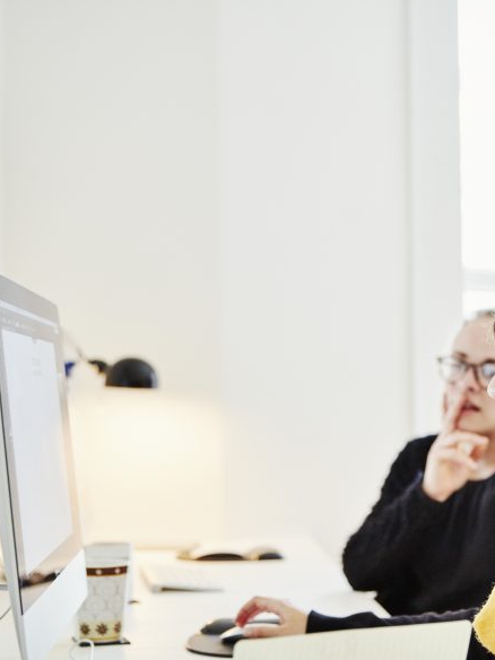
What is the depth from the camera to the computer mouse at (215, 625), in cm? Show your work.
Opposite edges: (201, 633), (233, 619)
Physical span parallel to the image plane ~ 5.4 cm
Span in pixels = sqrt((233 - 201)**2 + (633 - 619)**2) = 35 px
Focal length ~ 920 px
Distance from the camera = focal length * physical span / span in pixels = 920 * 5.4 / 35 = 141.9 cm
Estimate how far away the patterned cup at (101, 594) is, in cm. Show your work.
Opposite edges: (110, 542), (98, 645)
Physical span parallel to the image plane ~ 15.2 cm
Span in pixels = sqrt((110 - 98)**2 + (645 - 542)**2) = 104 px
Distance from the camera = focal length * physical span / span in pixels = 920 * 15.2 / 104 = 134.5 cm
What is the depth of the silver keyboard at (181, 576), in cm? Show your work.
Opposite edges: (143, 580), (216, 580)
Physical span parallel to the image plane ~ 14.5 cm
Span in pixels = 216 - 143 = 73 px
Distance from the camera = focal length * physical span / span in pixels = 920 * 14.5 / 73 = 182.7 cm
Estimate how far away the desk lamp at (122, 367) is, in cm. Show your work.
Opposite edges: (66, 358), (158, 379)
Physical span parallel to the image plane ~ 22.1 cm
Span in pixels = sqrt((158 - 66)**2 + (379 - 358)**2) = 94 px
Distance from the camera = focal length * physical span / span in pixels = 920 * 22.1 / 94 = 216.3 cm
